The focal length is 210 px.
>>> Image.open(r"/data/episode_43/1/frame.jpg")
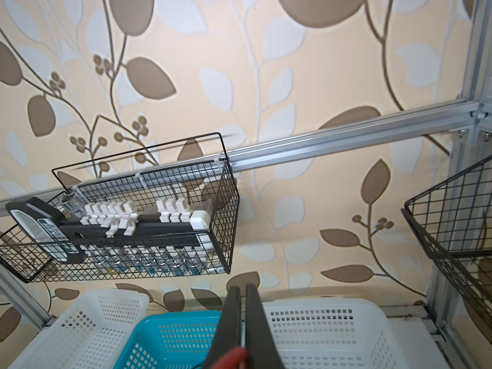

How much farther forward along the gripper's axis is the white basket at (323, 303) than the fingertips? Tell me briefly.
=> Roughly 209 millimetres.
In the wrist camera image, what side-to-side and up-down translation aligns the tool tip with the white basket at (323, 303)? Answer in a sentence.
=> You'd go 167 millimetres to the right and 306 millimetres down.
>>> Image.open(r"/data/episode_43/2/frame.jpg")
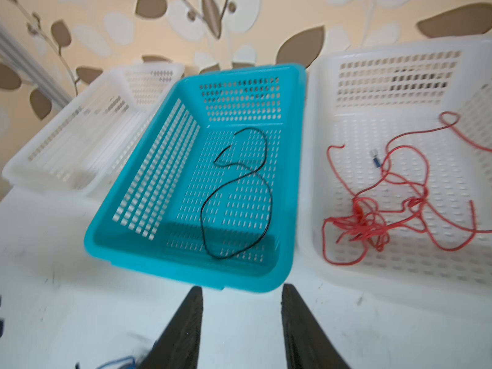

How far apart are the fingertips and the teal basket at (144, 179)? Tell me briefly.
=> Roughly 298 millimetres.
